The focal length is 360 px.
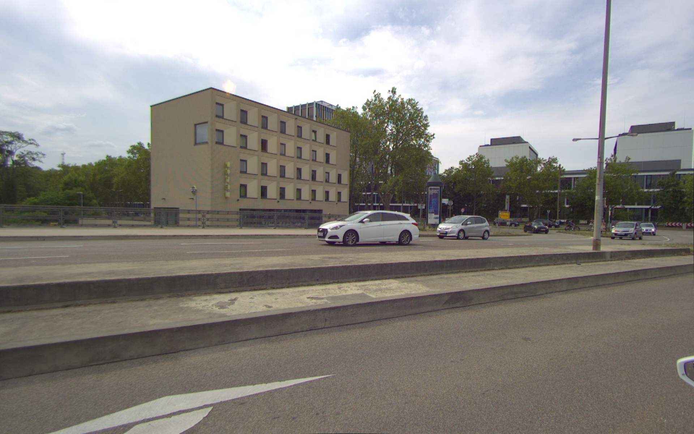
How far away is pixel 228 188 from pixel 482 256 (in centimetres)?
3600

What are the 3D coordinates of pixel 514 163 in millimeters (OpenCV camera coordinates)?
(33897, -11029, 73246)

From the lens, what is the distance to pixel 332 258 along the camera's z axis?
7108mm

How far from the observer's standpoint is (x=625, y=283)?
8335 mm

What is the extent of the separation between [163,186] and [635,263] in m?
45.5

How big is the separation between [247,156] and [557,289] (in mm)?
39259

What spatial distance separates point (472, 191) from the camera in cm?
7646

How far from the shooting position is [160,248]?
1103 cm

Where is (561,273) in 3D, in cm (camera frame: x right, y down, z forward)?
(471, 116, 791)

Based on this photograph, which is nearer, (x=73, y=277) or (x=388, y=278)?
(x=73, y=277)

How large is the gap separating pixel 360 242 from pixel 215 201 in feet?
93.7

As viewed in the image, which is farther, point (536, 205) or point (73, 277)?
point (536, 205)

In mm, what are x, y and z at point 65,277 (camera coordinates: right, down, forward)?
(-3699, 722, 4631)

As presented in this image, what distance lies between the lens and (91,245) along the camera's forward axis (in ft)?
37.5

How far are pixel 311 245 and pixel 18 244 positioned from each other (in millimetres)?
9431

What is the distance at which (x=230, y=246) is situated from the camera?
12121mm

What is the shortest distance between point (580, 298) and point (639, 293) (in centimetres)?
156

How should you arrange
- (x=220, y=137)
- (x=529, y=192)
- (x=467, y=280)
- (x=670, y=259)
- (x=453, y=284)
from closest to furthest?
(x=453, y=284) < (x=467, y=280) < (x=670, y=259) < (x=220, y=137) < (x=529, y=192)

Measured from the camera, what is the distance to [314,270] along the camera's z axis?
6270mm

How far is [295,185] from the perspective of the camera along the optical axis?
48929 millimetres

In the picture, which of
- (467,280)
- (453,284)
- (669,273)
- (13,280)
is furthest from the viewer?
(669,273)

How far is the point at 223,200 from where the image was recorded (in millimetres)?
39471

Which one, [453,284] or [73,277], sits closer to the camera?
[73,277]
